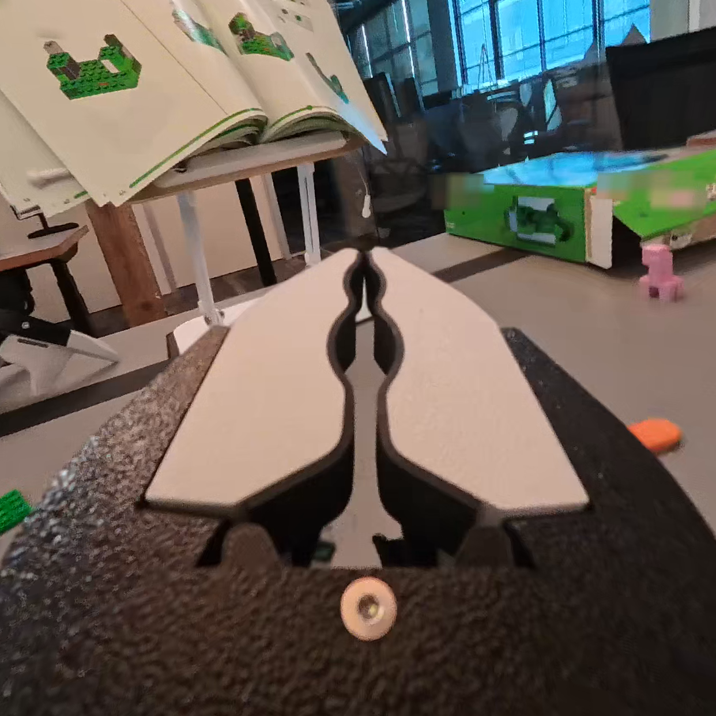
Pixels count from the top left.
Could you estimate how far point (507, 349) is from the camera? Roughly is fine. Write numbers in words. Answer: Nine centimetres
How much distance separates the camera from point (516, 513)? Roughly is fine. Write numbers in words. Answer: Seven centimetres
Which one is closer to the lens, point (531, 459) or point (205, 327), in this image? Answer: Point (531, 459)
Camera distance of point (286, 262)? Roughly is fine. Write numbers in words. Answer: Three hundred eighty-four centimetres
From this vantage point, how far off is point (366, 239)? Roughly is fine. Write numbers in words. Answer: Three hundred seventy-six centimetres
